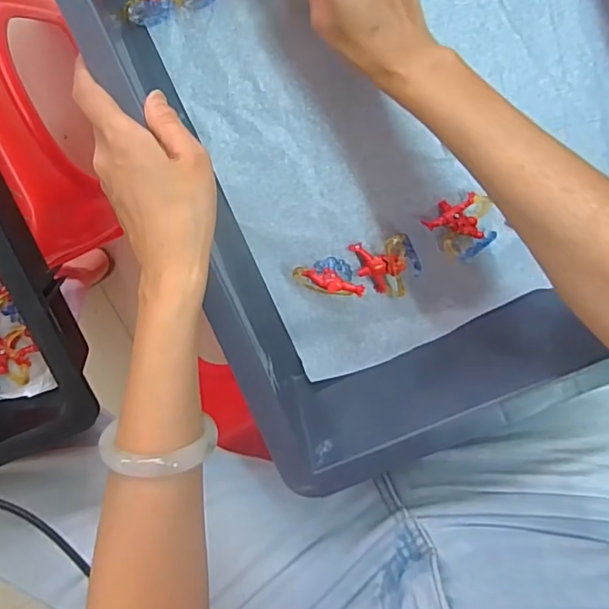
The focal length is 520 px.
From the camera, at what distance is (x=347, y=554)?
43.3 cm

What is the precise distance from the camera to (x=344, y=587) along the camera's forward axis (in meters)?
0.421

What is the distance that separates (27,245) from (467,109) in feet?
1.108

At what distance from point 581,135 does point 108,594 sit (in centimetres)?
47.8

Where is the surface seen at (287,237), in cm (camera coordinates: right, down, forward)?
(-1.7, -6.3, 45.4)

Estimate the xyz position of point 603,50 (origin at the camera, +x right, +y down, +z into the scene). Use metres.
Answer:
(0.246, -0.216, 0.437)

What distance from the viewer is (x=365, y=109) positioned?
1.409 feet

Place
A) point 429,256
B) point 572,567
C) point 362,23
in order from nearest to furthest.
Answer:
point 362,23 < point 572,567 < point 429,256

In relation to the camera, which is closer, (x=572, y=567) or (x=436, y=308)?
(x=572, y=567)

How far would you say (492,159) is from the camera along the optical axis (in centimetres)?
32.1

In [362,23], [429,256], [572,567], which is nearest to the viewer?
[362,23]

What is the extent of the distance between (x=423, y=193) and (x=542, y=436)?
0.659 ft

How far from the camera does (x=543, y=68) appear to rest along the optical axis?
1.426 ft

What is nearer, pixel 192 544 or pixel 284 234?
pixel 192 544

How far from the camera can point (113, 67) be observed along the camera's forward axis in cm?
27.7

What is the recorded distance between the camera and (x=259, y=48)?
39.0 cm

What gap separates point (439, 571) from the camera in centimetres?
39.8

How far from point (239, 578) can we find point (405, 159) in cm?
35.2

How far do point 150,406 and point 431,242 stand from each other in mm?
294

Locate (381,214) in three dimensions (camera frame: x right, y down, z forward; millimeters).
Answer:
(65, -84, 464)

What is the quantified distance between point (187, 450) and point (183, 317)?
71 mm

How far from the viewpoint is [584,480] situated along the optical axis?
0.460 metres

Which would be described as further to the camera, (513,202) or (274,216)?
(274,216)
